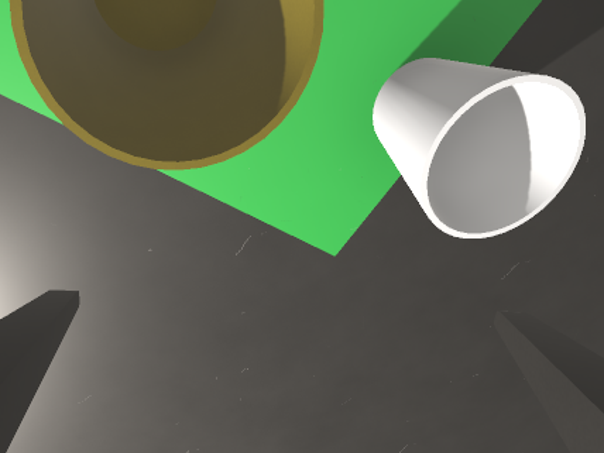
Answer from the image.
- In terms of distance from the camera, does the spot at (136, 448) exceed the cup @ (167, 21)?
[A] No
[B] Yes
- B
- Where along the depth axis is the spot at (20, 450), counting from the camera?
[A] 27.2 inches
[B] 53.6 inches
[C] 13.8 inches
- C
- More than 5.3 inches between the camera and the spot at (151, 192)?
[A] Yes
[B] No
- A
